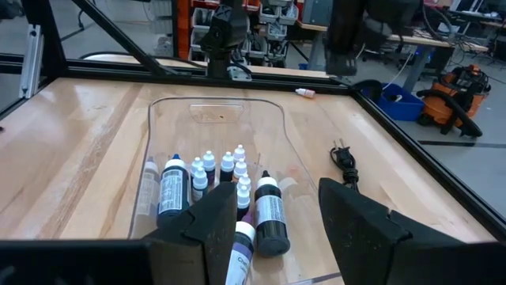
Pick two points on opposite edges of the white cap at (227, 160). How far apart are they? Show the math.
Physical span ≈ 2.6 cm
Endpoints: (227, 152), (227, 172)
Apparent span = 172 − 152 = 20 px
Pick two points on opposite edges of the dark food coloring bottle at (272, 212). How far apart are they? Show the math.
Physical span ≈ 3.0 cm
Endpoints: (256, 214), (284, 212)
Apparent span = √((284 − 256)² + (214 − 212)²) = 28 px
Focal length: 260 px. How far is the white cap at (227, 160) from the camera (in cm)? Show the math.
Depth = focal length × physical span ÷ apparent span = 260 × 2.6 ÷ 20 = 33.8 cm
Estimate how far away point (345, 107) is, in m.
0.623
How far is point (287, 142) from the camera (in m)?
0.457
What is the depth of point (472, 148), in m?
2.286
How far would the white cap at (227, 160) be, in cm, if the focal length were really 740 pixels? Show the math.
Depth = focal length × physical span ÷ apparent span = 740 × 2.6 ÷ 20 = 96.2 cm
